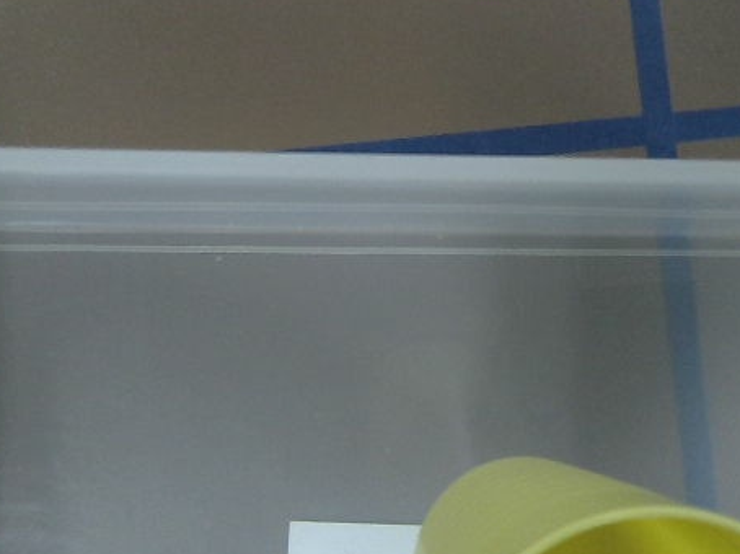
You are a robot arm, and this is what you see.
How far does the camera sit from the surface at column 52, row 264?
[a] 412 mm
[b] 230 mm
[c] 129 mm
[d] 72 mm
[b]
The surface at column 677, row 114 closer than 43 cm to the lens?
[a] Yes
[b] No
[a]
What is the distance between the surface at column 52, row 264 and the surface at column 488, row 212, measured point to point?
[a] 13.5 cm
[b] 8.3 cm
[a]
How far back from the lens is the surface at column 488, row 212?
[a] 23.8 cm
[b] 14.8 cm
[a]
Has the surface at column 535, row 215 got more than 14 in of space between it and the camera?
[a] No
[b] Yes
[a]
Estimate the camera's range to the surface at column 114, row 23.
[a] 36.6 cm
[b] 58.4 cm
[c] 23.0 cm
[c]
